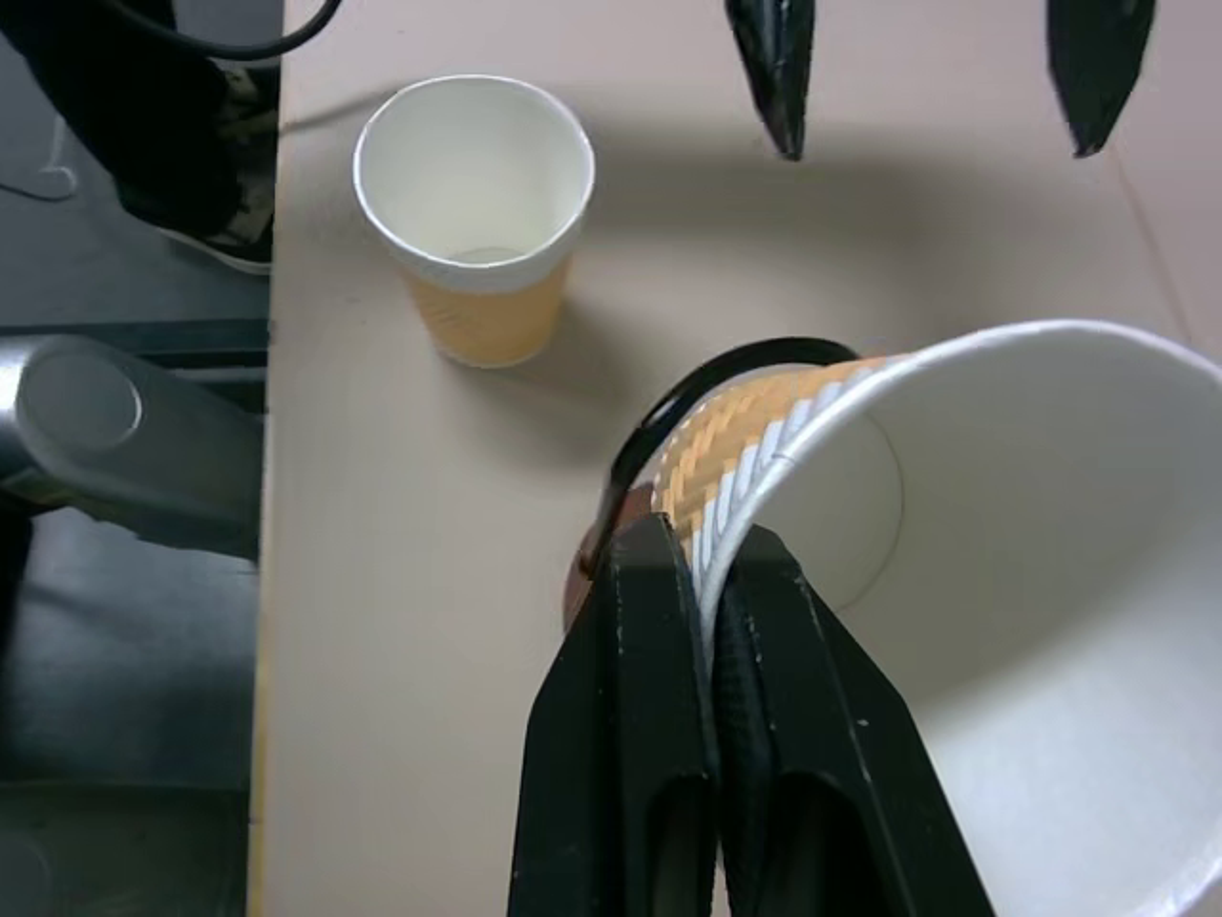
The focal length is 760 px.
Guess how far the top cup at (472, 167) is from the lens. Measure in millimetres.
about 263mm
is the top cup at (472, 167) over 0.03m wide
yes
